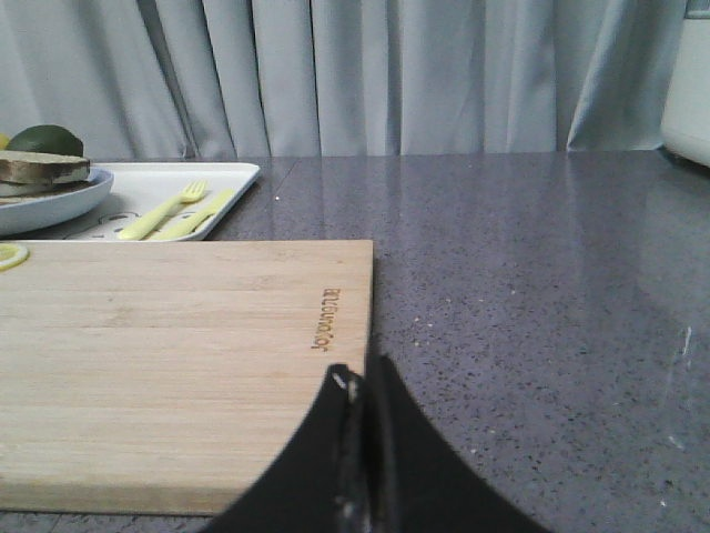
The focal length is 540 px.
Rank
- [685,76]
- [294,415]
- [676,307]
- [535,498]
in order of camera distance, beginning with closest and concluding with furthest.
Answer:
[535,498] → [294,415] → [676,307] → [685,76]

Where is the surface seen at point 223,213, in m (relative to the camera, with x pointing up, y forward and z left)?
(0.037, 0.510, 0.119)

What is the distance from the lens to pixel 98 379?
0.259m

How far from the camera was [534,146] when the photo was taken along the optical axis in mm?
738

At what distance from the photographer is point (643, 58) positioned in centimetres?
69.4

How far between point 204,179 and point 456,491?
2.042 ft

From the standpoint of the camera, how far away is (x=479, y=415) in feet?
0.820

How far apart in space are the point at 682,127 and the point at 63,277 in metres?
0.619

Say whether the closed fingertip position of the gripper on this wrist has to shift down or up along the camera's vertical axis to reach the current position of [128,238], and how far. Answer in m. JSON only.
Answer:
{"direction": "up", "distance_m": 0.045}

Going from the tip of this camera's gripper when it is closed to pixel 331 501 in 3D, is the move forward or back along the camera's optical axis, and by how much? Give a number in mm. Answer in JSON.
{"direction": "back", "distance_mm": 50}

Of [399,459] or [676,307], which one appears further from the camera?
[676,307]

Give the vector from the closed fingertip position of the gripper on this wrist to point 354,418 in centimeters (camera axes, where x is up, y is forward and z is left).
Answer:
(0.5, -2.7, 0.3)

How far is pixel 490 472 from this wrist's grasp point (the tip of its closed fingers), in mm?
127

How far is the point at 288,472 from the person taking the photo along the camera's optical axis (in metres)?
0.074

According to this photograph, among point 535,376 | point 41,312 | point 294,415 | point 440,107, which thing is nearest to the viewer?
point 294,415

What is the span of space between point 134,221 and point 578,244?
1.285 feet

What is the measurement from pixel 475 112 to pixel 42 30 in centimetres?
57.8

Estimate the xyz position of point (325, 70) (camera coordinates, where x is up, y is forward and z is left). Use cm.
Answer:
(24.3, 72.6, 3.4)

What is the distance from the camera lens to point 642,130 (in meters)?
0.727

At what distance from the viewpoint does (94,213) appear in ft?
1.758

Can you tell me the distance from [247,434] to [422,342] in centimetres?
12.1

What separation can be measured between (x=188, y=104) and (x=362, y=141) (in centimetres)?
24.5

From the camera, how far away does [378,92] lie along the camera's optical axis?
739mm

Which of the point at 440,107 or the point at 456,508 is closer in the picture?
the point at 456,508

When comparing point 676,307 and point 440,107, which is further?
point 440,107

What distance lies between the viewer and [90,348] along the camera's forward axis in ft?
0.933

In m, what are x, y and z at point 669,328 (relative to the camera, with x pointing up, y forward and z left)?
(-0.043, 0.319, -0.184)
